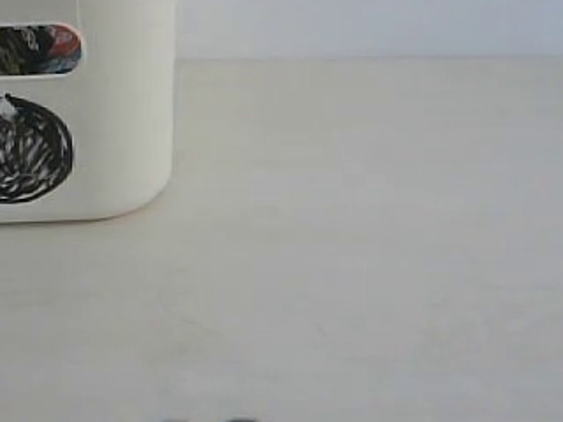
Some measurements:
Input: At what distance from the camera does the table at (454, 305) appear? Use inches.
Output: 17.0in.
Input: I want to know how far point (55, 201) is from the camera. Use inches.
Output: 18.3in.
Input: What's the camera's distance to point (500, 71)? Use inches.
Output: 26.4in.
